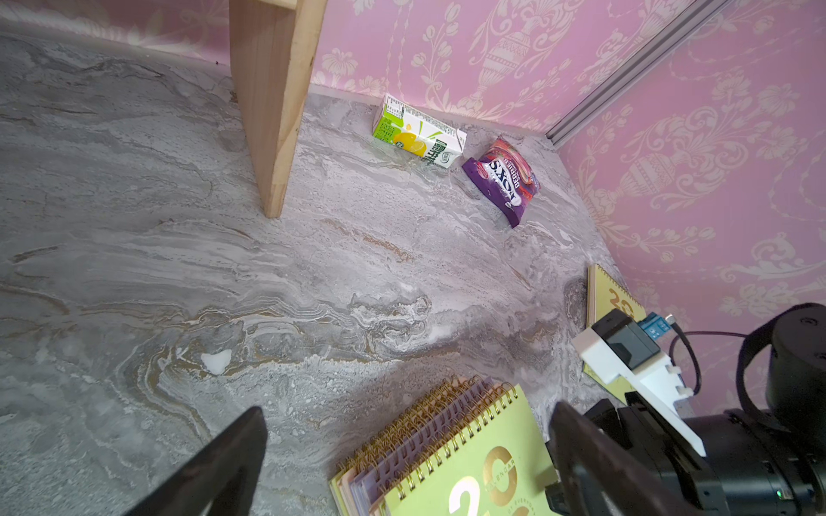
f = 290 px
| width across the purple snack packet at column 503, row 176 | 11 centimetres |
| camera range to the purple snack packet at column 503, row 176 | 49 centimetres |
